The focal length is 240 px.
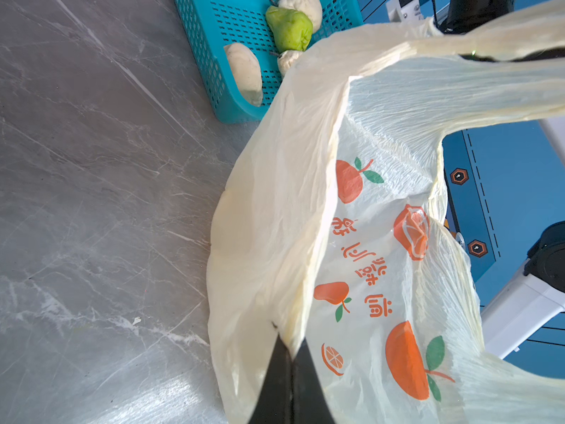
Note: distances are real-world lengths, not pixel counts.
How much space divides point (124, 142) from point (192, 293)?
0.588 feet

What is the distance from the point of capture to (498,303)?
33.7cm

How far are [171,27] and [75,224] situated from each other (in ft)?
0.898

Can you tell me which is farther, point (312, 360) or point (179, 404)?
point (179, 404)

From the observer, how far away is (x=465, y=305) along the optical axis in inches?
8.60

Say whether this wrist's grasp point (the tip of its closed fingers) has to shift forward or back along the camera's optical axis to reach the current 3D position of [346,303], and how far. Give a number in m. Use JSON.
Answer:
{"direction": "forward", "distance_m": 0.146}

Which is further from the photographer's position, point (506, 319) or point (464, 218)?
point (464, 218)

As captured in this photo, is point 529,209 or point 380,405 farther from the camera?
point 529,209

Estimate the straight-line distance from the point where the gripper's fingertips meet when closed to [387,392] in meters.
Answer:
0.169

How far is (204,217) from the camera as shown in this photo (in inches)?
12.35

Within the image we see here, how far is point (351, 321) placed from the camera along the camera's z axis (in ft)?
0.769

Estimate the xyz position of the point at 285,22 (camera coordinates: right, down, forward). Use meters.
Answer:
(0.005, -0.309, 0.409)

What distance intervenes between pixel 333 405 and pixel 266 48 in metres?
0.496

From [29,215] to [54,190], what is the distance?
0.091ft

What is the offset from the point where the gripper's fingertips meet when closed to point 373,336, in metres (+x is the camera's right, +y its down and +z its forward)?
(0.083, 0.063, 0.130)

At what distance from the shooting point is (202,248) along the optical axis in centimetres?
30.5

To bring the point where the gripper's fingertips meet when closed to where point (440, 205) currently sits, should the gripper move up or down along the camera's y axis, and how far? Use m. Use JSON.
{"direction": "up", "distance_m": 0.056}

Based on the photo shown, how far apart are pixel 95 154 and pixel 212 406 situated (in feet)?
0.958

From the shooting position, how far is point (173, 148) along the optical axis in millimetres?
307

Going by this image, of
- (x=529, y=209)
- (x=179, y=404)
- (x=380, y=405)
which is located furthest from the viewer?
(x=529, y=209)

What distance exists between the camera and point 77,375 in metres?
0.224

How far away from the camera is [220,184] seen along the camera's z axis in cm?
33.7

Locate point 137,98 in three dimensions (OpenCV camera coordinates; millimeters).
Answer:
(-173, -129, 293)

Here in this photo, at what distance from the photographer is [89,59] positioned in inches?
10.67

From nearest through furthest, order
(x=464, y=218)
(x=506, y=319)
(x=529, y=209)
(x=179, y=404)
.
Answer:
(x=179, y=404)
(x=506, y=319)
(x=529, y=209)
(x=464, y=218)

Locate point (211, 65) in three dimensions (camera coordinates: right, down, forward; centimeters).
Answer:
(-8.6, -16.8, 29.4)

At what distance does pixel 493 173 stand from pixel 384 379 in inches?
26.45
